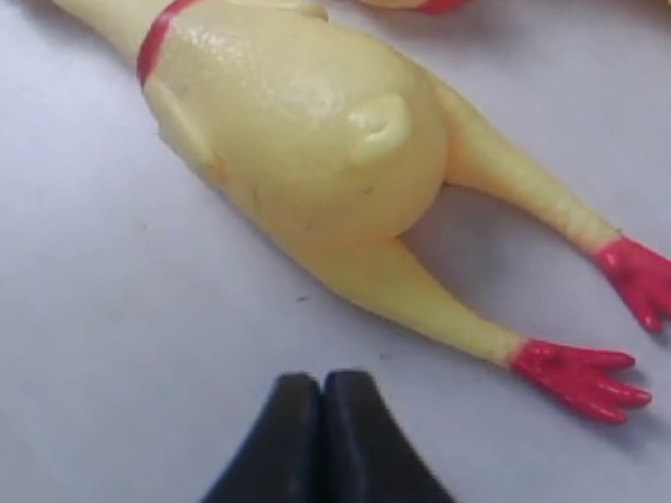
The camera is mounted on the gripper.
nearest pick (point <83, 125>, point <270, 123>): Point <270, 123>
nearest pick (point <362, 215>, point <165, 237>): Point <362, 215>
nearest pick (point <424, 483>, point <666, 464>): Point <424, 483>
camera range to point <315, 322>: 340 mm
